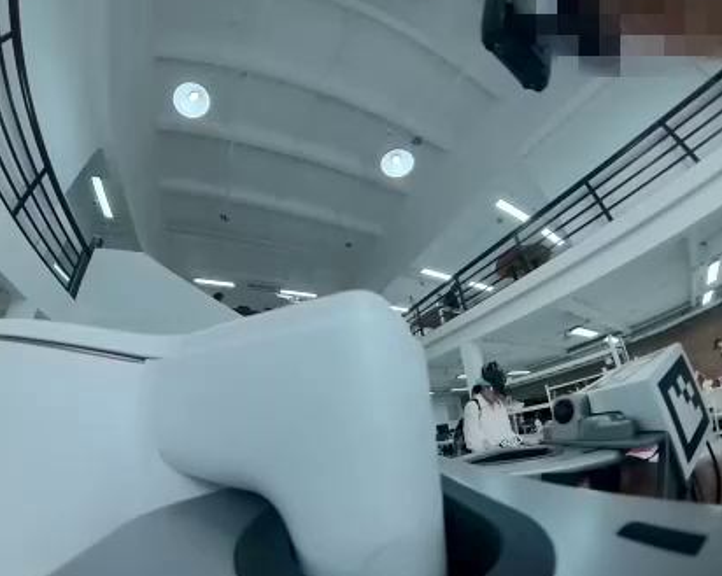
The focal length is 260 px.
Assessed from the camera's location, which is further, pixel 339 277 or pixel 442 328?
pixel 339 277

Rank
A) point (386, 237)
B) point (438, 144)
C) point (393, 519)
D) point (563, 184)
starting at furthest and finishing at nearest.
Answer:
point (386, 237)
point (438, 144)
point (563, 184)
point (393, 519)

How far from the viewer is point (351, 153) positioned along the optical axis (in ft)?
14.726

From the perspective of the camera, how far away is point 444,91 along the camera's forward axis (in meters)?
3.496

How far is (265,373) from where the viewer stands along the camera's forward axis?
0.242 feet

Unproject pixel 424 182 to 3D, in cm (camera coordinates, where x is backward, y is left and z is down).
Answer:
(-488.0, -118.1, -202.9)

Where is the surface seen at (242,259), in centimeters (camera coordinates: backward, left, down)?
(-626.0, 285.7, -72.5)

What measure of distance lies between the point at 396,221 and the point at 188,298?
419.2cm

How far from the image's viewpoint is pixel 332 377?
65 mm

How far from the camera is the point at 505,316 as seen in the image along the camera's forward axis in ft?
11.258

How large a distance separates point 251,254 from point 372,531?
6.672m

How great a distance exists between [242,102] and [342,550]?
496.3 centimetres

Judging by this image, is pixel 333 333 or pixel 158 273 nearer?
pixel 333 333

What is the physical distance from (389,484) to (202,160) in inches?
215.87

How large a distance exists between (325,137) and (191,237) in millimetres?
3613

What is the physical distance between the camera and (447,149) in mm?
4270

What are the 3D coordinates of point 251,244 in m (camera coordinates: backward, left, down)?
(-5.919, 2.486, -1.033)

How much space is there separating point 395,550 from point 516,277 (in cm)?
443.2

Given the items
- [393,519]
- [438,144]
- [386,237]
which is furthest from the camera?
[386,237]

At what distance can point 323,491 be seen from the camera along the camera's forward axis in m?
0.060

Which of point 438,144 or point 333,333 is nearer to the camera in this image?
point 333,333

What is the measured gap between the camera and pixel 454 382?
230.84 inches

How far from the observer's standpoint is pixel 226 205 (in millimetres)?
5036
